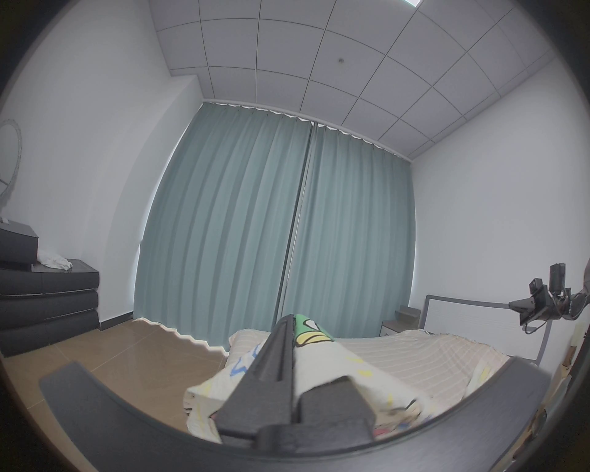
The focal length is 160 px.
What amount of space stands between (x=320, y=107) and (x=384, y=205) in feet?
4.974

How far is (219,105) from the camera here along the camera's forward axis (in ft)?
5.562

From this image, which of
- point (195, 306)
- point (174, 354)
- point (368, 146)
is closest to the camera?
point (174, 354)

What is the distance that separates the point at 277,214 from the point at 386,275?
1480 millimetres

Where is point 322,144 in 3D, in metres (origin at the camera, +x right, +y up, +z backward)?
(0.356, 1.171, -1.856)

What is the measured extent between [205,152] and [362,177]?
1.938 meters

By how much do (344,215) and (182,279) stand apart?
1845 mm

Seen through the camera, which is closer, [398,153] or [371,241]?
[371,241]

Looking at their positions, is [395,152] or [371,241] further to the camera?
[395,152]

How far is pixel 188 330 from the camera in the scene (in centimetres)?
129.6

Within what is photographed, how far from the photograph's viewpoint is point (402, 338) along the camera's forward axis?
1.195 meters

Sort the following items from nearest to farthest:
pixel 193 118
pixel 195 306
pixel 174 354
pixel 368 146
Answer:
1. pixel 174 354
2. pixel 195 306
3. pixel 193 118
4. pixel 368 146

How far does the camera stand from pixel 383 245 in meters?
1.779

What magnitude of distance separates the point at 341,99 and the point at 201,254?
2347 mm

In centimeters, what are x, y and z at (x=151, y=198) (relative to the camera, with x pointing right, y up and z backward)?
(-155.0, 40.3, -133.3)

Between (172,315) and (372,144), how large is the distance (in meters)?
3.364

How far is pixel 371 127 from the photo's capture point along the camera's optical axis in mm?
1782

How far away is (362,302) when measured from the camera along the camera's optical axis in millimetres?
1621

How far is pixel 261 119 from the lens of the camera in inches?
69.54

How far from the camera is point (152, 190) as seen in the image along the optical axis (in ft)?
4.353

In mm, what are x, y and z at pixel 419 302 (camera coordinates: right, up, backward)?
(1584, -848, -1596)

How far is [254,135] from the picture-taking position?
1.705m

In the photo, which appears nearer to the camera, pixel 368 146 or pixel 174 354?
pixel 174 354
